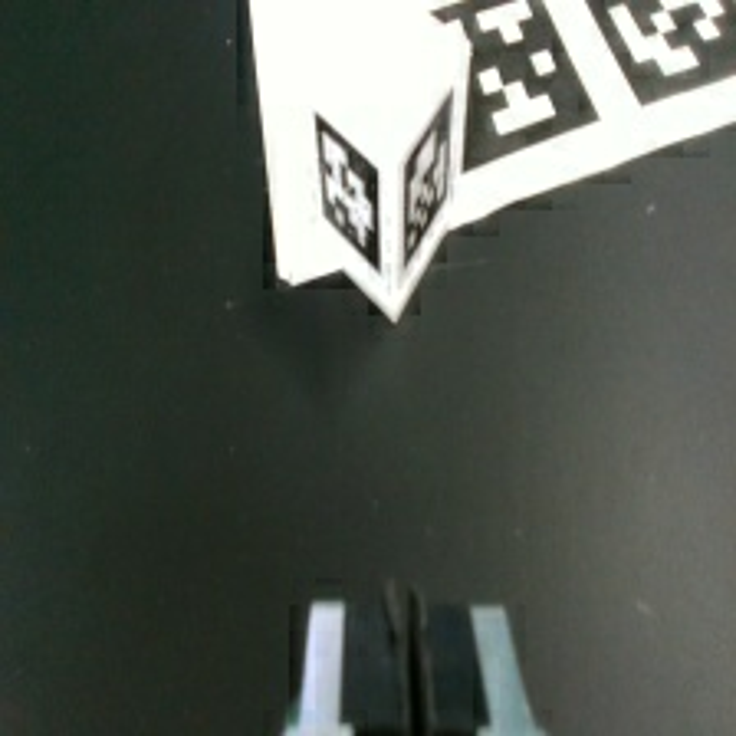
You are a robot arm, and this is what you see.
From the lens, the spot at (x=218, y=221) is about one hundred fifty-one millimetres away.
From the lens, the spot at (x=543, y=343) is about one hundred thirty millimetres away.
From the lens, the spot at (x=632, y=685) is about one hundred millimetres away.
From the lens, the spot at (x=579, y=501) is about one hundred fourteen millimetres away.
